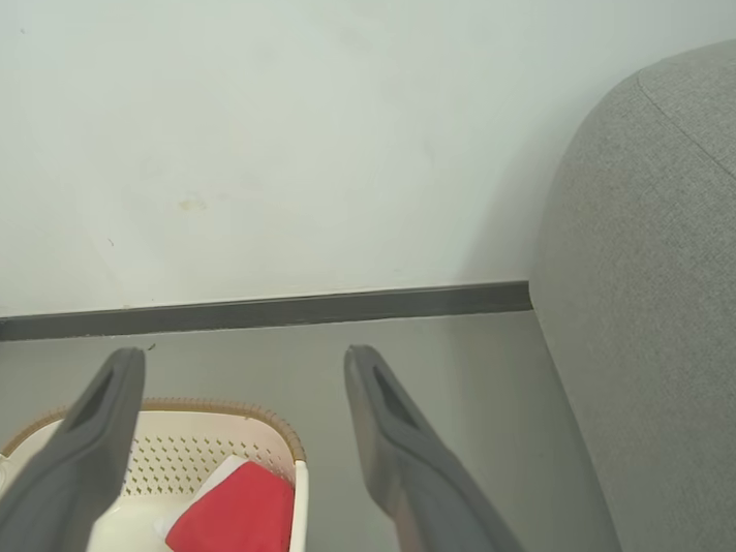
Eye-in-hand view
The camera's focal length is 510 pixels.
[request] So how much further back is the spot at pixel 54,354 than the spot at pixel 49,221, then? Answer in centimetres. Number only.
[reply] 9.8
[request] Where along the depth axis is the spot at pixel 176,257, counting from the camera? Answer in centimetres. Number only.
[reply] 63.4
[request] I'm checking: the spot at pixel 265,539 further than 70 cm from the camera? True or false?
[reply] false
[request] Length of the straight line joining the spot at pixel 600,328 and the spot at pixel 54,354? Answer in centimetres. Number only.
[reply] 71.3
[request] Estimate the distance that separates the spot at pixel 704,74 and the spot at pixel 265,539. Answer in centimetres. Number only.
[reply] 44.3
